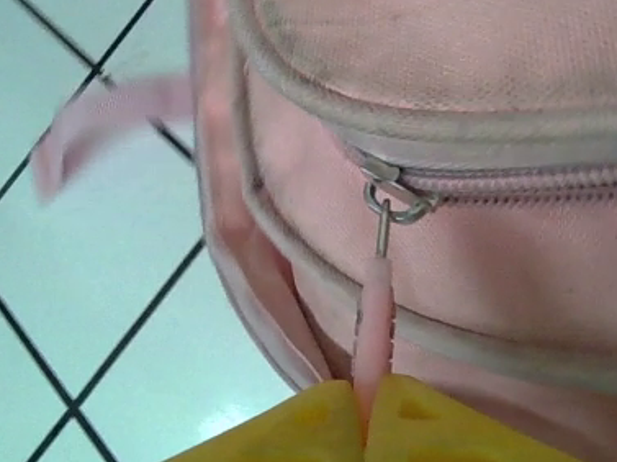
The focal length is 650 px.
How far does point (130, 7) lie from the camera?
285 millimetres

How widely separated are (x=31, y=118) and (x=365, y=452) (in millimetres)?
270

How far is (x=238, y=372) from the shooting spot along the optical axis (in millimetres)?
227

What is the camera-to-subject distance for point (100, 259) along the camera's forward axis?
0.26m

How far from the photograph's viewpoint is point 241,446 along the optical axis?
0.07 m

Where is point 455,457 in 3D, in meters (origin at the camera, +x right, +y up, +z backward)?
(0.016, -0.025, -0.072)

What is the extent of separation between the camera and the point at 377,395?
8.6 centimetres

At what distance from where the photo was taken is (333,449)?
73mm

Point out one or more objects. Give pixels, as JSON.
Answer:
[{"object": "metal slider", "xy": [398, 194]}]

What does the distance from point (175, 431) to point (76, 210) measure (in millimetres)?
101

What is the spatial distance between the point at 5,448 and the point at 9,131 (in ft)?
0.45

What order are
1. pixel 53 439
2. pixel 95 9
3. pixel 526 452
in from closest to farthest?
pixel 526 452, pixel 53 439, pixel 95 9

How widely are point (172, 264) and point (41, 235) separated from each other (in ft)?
0.23

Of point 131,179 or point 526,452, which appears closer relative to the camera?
point 526,452

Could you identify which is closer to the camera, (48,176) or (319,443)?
(319,443)

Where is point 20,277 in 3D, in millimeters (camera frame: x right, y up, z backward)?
(-120, -19, -278)

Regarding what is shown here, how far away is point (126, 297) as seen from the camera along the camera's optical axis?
25.3 centimetres

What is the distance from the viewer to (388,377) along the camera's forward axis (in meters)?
0.09
